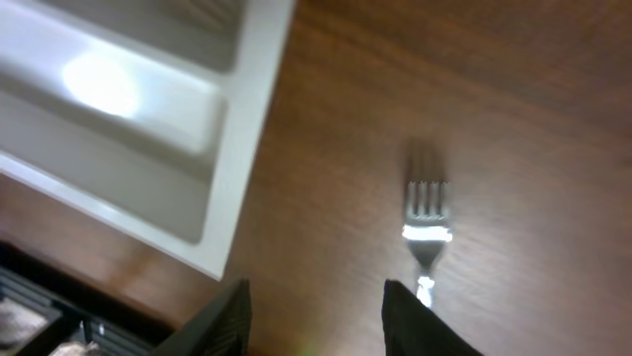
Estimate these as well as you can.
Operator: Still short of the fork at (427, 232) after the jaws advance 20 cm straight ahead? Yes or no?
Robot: no
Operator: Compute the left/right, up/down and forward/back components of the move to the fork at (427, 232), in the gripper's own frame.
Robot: right: 6.9 cm, down: 4.1 cm, forward: 9.3 cm
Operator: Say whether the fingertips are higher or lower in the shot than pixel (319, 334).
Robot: higher
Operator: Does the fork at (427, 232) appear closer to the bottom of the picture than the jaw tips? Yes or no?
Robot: no
